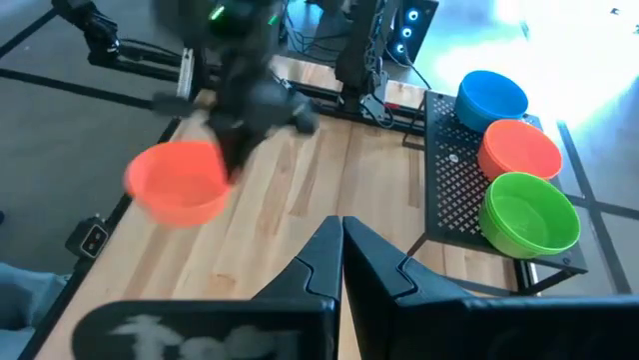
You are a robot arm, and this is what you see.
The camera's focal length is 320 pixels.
Which is nearer in depth, the spot at [454, 214] or the spot at [25, 150]? Answer in a sentence. Answer: The spot at [454, 214] is closer.
From the camera's point of view, which is nearer: the spot at [111, 195] or the spot at [327, 288]? Answer in a sentence. Answer: It looks like the spot at [327, 288] is nearer.
Of the spot at [178, 283] and the spot at [607, 132], which is a longer way from the camera? Tell me briefly. Answer: Looks like the spot at [607, 132].
What's the z-distance of the spot at [542, 27] from the camera? Use metres. Answer in a sentence. Answer: The camera is 3.16 m from the spot at [542, 27].
Next, the distance between the spot at [178, 283] and the spot at [327, 288]. Use metres. Answer in a sentence. Answer: I get 0.53 m.
